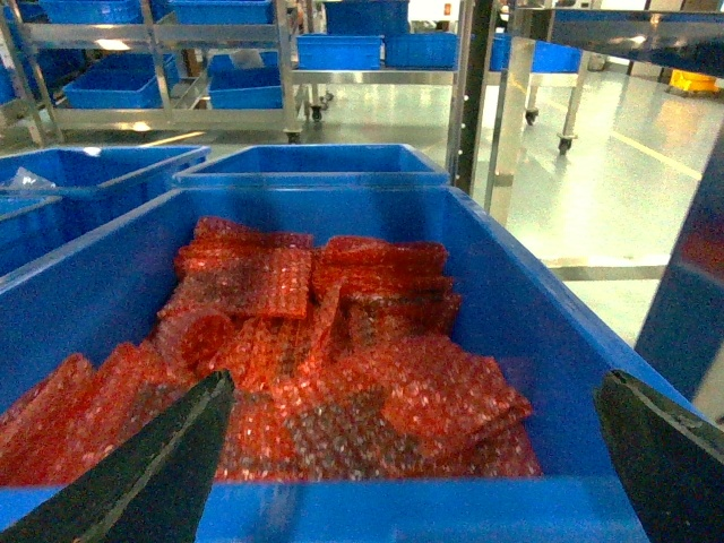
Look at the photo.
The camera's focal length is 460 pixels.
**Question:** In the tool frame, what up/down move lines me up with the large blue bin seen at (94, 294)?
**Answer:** Down: 4.4 in.

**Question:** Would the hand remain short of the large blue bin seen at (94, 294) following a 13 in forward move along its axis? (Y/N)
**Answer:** N.

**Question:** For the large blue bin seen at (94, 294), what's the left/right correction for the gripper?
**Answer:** Left: 8.8 in.

